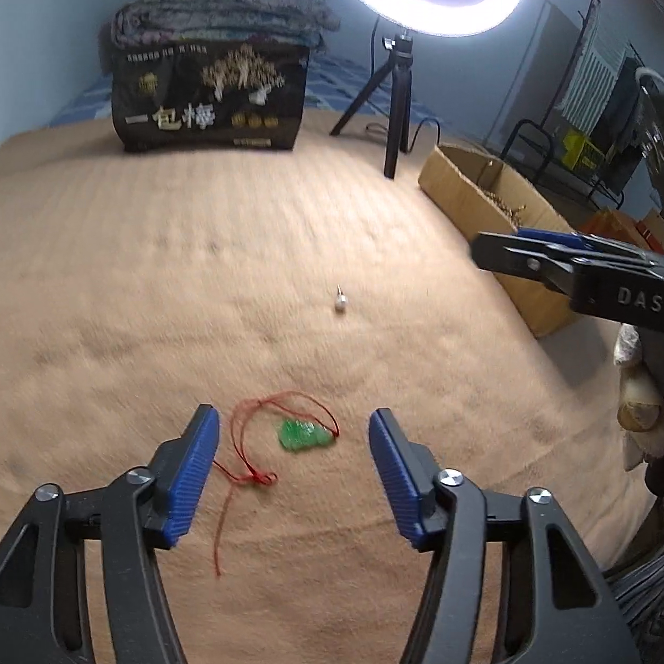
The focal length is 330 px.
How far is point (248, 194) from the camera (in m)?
0.31
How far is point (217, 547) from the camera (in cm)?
14.2
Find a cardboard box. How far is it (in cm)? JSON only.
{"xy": [455, 174], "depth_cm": 29.9}
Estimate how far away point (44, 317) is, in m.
0.20
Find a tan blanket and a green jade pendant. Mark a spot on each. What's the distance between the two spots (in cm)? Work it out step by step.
Tan blanket: pixel (99, 291), depth: about 21.6 cm
Green jade pendant: pixel (296, 434), depth: about 18.4 cm
Offset in the image plane: about 17.4 cm
Depth offset = 21.6 - 18.4 = 3.2 cm
Straight-line distance = sqrt(offset in the image plane^2 + depth offset^2) = sqrt(17.4^2 + 3.2^2) = 17.7 cm
